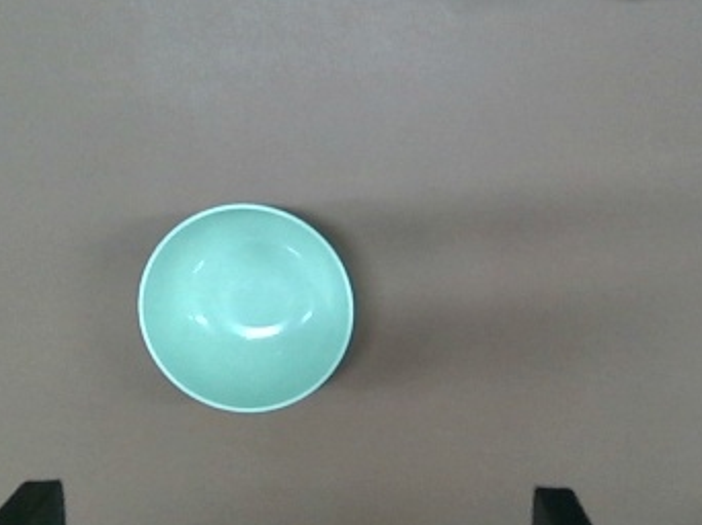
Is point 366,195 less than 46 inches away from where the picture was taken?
yes
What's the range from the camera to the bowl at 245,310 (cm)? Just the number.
54.9
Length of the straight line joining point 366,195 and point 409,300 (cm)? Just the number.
7.9
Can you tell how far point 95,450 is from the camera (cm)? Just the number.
58.1
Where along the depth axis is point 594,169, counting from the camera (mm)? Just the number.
528
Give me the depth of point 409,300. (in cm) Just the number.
55.2
